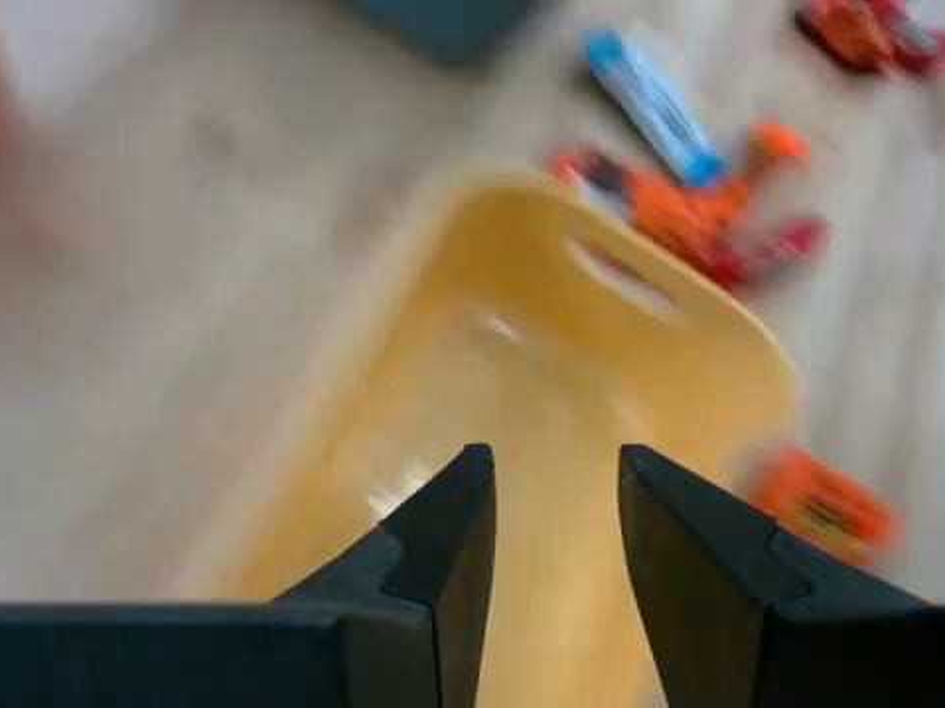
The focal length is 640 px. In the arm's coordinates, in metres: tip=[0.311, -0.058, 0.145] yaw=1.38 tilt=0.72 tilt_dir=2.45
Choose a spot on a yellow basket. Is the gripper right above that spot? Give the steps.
Yellow basket: pixel (559, 350)
Going straight down, the gripper lands at: (376, 506)
Error right in the picture ≈ 0.074 m
Error up in the picture ≈ 0.066 m
Picture right, in the arm's axes = (cos(yaw), sin(yaw)) = (cos(1.38), sin(1.38)) = (0.190, 0.982)
Picture up, in the arm's axes = (-sin(yaw), cos(yaw)) = (-0.982, 0.190)
Move = error right * picture right + error up * picture up = 0.074 * (0.190, 0.982) + 0.066 * (-0.982, 0.190) = (-0.051, 0.085) m
Target = tip + move = (0.311, -0.058) + (-0.051, 0.085) = (0.260, 0.027) m
Distance to move = sqrt((-0.051)^2 + 0.085^2) = 0.099 m
Lined up (within 0.02 m)? 0.099 >= 0.02, so no
